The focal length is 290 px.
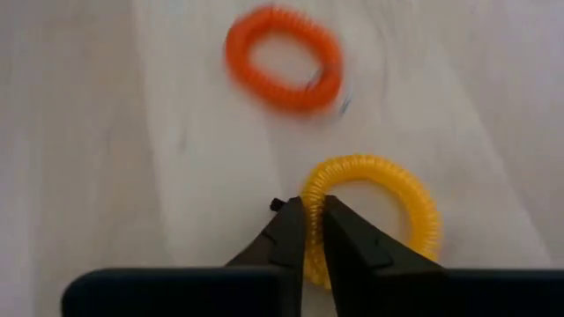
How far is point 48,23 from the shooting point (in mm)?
105

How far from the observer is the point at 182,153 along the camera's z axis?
9.8cm

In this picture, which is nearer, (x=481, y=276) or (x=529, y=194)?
(x=481, y=276)

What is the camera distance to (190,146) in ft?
0.325

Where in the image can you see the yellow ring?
(374, 216)

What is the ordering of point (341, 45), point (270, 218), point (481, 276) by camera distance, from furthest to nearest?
point (341, 45), point (270, 218), point (481, 276)

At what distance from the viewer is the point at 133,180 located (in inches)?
3.73

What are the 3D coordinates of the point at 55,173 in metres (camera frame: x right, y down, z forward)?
(-0.076, 0.004, 0.094)

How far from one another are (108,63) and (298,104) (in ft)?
0.233

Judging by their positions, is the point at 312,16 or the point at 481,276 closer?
the point at 481,276

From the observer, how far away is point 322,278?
8.9 cm

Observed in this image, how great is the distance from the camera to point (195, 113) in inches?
4.00

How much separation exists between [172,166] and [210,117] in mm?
21

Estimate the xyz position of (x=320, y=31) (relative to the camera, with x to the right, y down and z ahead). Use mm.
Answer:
(14, -50, 110)

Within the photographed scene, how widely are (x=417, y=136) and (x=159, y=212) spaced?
0.095 m

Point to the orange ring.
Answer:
(282, 60)

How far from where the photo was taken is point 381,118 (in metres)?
0.106

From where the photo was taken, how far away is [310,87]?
102 mm
